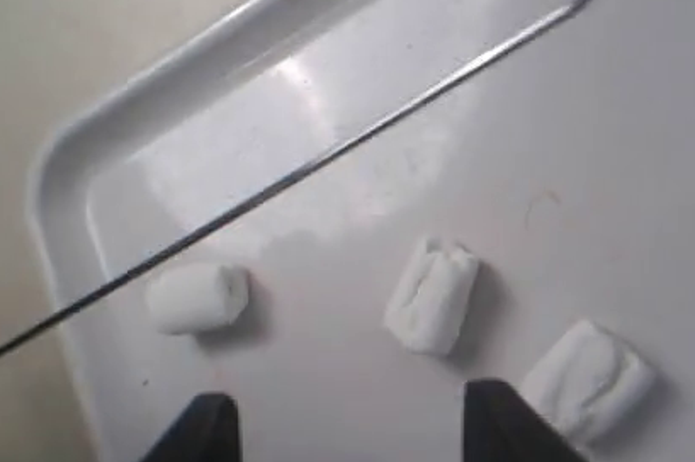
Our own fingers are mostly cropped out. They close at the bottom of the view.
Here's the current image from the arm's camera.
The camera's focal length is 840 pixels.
The distance separating the tray near [668, 175] from the fingertips is thirteen centimetres.
